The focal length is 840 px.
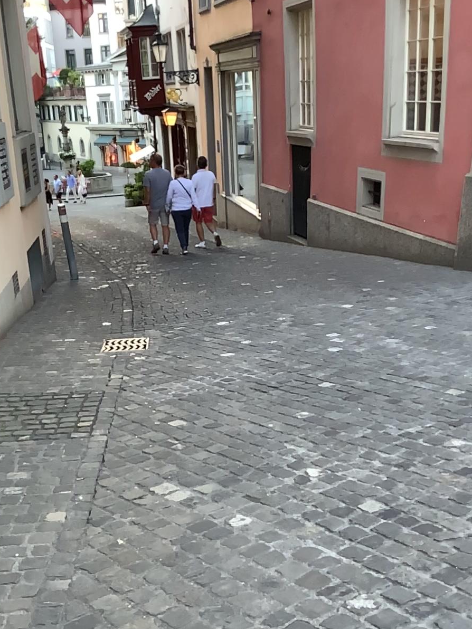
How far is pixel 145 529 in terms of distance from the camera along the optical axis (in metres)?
3.18

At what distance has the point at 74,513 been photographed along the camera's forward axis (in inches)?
132

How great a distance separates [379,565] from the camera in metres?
2.77

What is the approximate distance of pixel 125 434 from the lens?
4.32 meters

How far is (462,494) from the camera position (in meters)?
3.33

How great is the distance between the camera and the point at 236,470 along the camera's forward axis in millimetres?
3749

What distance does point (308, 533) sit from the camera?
3053 millimetres

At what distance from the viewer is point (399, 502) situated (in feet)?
10.8
